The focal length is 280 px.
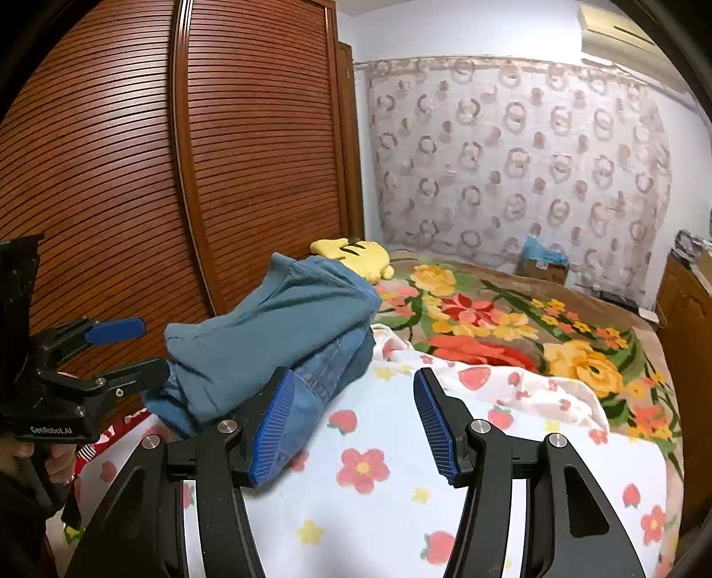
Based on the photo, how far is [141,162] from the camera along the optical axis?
545 millimetres

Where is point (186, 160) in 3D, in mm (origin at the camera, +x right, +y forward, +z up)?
(-476, 640, 371)

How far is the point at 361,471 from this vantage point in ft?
0.664

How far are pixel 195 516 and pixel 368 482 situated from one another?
153 millimetres

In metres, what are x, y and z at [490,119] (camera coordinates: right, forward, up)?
(0.827, 1.383, 1.061)

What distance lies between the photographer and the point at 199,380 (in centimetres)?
20.9

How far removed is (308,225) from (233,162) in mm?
417

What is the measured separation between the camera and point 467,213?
68.86 inches

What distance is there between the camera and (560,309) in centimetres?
87.4

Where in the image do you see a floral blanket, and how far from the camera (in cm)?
(512,325), 82.7 cm

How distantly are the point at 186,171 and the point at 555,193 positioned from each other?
1.814 metres

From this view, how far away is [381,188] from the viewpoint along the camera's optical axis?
2.084 metres

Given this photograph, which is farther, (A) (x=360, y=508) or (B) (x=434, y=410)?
(A) (x=360, y=508)

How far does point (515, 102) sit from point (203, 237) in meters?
1.785

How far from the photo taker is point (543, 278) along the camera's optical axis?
1351mm

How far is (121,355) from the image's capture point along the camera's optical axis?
59.4 cm

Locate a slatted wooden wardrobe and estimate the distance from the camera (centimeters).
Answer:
(133,178), 54.2 centimeters

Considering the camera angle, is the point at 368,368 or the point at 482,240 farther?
the point at 482,240

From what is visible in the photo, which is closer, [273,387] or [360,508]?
[273,387]
